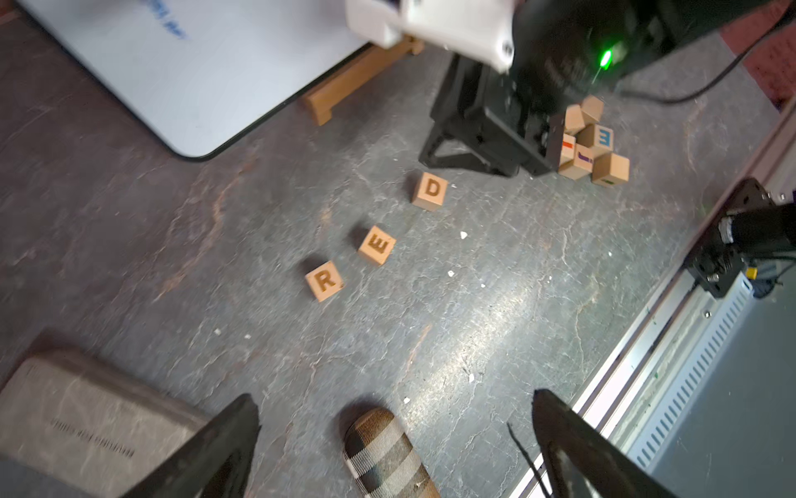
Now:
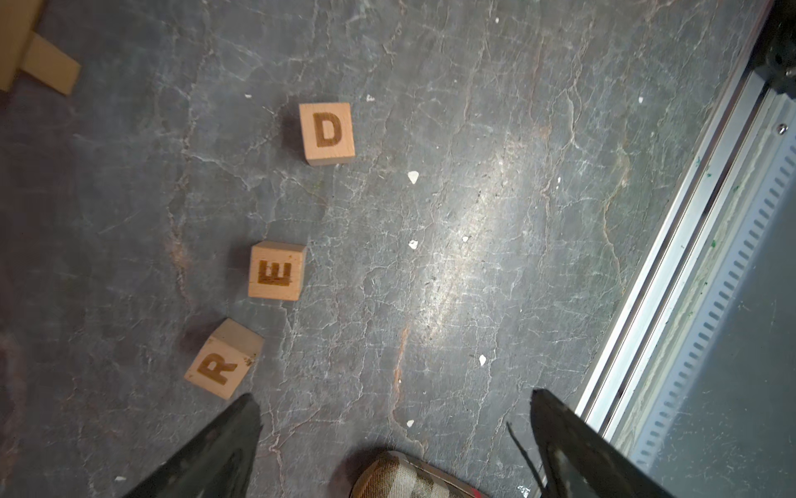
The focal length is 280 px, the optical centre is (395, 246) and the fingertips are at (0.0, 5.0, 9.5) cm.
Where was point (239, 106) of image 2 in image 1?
[389, 162]
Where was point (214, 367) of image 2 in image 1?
[324, 278]
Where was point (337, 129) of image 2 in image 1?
[437, 189]
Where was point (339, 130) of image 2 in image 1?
[438, 190]
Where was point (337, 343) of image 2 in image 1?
[383, 312]
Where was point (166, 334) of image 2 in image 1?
[294, 255]
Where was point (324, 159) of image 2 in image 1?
[424, 201]
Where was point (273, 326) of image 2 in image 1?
[352, 281]
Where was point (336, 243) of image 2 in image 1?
[407, 251]
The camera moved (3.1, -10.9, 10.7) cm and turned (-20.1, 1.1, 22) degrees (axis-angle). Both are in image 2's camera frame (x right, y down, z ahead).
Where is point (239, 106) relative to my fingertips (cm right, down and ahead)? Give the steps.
Match in image 1: (389, 162)
Lens distortion: small
With the camera's turn undone = (389, 162) rotated by (20.1, -1.1, -22) degrees = (324, 51)
Shift in x = 324 − 239 = 85 px
Pixels from centre = 324 − 395 = -71 px
Depth = (focal length × move right − pixels from centre × move ahead) / shift = (280 × 3.1 − (-71) × 10.7) / 85 = (868 − (-759.7)) / 85 = 1627.7 / 85 = 19.1 cm
Right of the camera ≈ -10.6 cm
Down from the camera ≈ -9.1 cm
From the fingertips = (right, down, depth) − fingertips = (-10.6, -9.1, 19.1) − (0.0, 5.0, 9.5) = (-10.6, -14.1, 9.6) cm
Would the fingertips close on that exact spot? no
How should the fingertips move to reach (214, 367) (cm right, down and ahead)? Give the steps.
Match in image 1: (324, 278)
Lens distortion: small
With the camera's turn undone = (324, 278) rotated by (20.1, -1.1, -22) degrees = (316, 207)
Shift in y = 207 − 367 = -160 px
Pixels from centre = 207 − 246 = -39 px
Depth = (focal length × move down − pixels from centre × move ahead) / shift = (280 × (-10.9) − (-39) × 10.7) / (-160) = (-3052 − (-417.3)) / (-160) = -2634.7 / (-160) = 16.5 cm
Right of the camera ≈ -10.7 cm
Down from the camera ≈ 6.6 cm
From the fingertips = (right, down, depth) − fingertips = (-10.7, 6.6, 16.5) − (0.0, 5.0, 9.5) = (-10.7, 1.6, 7.0) cm
Would the fingertips close on that exact spot? no
